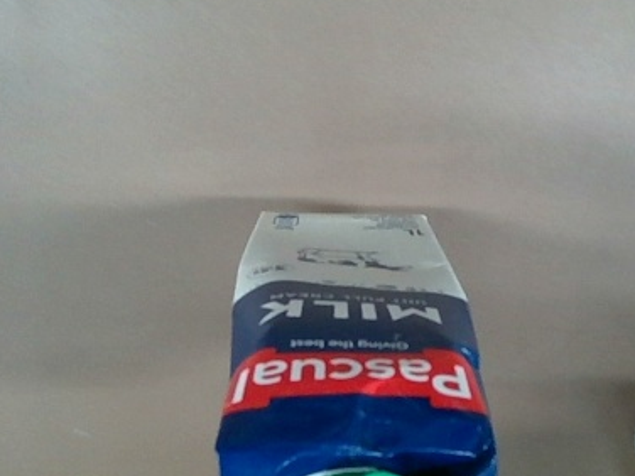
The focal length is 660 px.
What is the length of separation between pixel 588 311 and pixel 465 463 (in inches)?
11.07

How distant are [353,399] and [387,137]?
23.4 cm

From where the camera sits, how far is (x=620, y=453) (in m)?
0.395

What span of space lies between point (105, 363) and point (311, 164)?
6.19 inches

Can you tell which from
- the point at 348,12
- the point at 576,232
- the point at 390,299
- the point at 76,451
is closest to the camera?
the point at 390,299

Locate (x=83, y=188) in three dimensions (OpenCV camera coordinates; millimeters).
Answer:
(-116, -24, 348)

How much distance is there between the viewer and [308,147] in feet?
1.134

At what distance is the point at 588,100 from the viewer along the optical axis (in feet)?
1.123

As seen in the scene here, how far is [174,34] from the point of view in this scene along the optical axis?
0.332 meters

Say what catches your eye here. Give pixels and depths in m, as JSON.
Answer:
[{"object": "milk", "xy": [355, 441], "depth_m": 0.120}]

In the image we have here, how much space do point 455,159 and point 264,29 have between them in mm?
117

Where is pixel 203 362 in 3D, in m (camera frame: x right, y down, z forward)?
(-0.062, 0.070, 0.372)

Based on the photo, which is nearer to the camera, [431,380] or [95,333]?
[431,380]

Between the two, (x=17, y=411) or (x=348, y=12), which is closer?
(x=348, y=12)

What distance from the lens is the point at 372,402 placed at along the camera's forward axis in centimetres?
12.8

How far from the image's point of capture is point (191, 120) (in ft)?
1.120

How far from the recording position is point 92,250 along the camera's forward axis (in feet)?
1.166

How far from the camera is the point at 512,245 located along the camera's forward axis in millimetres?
360
